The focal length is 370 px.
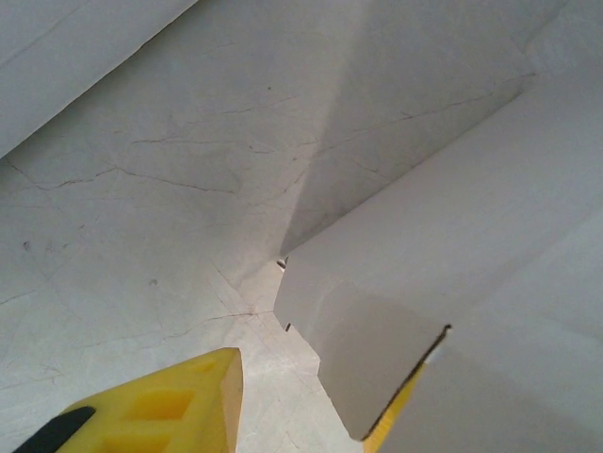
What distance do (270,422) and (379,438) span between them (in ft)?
0.53

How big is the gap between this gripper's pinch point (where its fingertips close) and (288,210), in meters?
0.12

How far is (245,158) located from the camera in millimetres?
199

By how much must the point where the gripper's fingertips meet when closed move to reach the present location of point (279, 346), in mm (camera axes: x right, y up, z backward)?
(-10, -33, -118)

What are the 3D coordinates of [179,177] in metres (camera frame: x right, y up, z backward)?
(-0.060, 0.026, -0.191)

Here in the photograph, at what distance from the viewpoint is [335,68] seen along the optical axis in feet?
0.68

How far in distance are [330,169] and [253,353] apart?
11.2 centimetres

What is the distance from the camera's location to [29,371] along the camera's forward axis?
0.18 m

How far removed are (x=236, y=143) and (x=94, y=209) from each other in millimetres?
78

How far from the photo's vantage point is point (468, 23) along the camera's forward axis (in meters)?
0.23

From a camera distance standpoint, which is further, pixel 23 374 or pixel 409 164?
pixel 409 164

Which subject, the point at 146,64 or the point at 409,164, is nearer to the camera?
the point at 146,64

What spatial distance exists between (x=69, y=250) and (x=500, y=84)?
0.27 m

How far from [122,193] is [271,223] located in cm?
7.7

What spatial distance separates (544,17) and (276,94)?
0.620 feet

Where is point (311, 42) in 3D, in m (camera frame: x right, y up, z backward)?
(0.008, 0.102, -0.203)

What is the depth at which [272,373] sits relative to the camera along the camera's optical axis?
21.1 cm

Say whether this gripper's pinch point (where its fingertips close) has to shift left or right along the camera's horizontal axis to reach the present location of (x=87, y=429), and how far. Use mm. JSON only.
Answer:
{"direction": "left", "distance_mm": 34}

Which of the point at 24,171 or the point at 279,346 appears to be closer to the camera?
the point at 24,171

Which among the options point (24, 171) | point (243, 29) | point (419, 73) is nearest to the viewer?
point (24, 171)

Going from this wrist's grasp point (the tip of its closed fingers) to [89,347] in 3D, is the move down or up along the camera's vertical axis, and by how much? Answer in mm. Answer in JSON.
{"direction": "down", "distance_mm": 26}

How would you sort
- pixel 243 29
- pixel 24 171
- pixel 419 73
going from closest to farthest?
pixel 24 171 < pixel 243 29 < pixel 419 73

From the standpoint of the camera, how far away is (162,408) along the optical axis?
0.237ft

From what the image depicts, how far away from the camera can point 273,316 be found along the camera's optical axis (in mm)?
208

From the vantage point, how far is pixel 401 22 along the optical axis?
215 millimetres

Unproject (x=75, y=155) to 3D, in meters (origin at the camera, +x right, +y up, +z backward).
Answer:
(-0.107, 0.035, -0.178)

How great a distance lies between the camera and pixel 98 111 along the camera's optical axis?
179 millimetres
